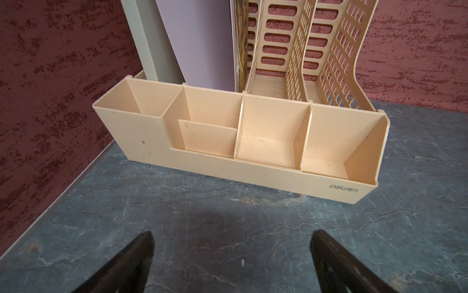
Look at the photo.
The lateral move that lines the hand up with the tan organizer near (253,152) is 3 cm right.
Ignoring sideways offset, the tan organizer near (253,152) is ahead of the fingertips along the gripper's pointing direction by 14 cm.
